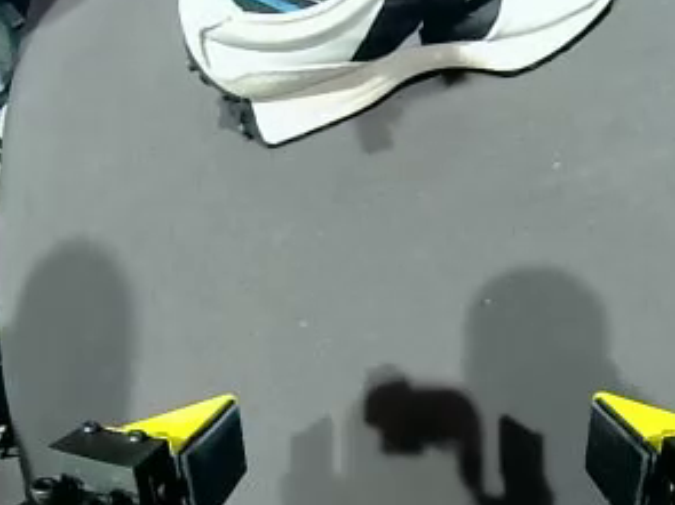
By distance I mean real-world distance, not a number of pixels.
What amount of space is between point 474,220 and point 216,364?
166mm

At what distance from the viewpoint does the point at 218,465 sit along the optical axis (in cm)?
9.7

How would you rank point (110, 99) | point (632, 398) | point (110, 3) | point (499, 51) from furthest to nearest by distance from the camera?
point (110, 3) > point (110, 99) > point (499, 51) > point (632, 398)

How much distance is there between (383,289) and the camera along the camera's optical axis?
0.256 m

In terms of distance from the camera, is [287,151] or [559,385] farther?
[287,151]

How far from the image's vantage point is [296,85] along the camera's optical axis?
0.837 feet

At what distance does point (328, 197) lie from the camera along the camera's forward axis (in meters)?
0.278

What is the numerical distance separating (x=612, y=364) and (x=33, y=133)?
0.470 metres

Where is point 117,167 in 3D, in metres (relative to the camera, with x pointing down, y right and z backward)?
(-0.059, -0.162, -0.325)

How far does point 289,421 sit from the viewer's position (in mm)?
249

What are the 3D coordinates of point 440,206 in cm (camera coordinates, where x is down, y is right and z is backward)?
(-2.5, 5.6, -26.0)

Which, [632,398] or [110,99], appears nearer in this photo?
[632,398]

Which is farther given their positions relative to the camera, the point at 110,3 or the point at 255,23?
the point at 110,3

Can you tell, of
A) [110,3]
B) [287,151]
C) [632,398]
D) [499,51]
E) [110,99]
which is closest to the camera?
[632,398]

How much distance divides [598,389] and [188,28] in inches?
10.91

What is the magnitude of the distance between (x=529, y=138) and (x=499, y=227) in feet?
0.190

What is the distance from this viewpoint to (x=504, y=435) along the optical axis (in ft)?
0.722

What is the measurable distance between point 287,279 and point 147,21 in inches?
10.68

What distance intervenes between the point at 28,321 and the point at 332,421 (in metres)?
0.245

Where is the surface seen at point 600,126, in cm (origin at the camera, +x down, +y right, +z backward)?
(-7.5, 15.3, -24.8)

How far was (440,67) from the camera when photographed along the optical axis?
27.4cm

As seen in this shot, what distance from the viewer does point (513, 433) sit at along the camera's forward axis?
0.219 m

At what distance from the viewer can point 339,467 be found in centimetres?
23.6
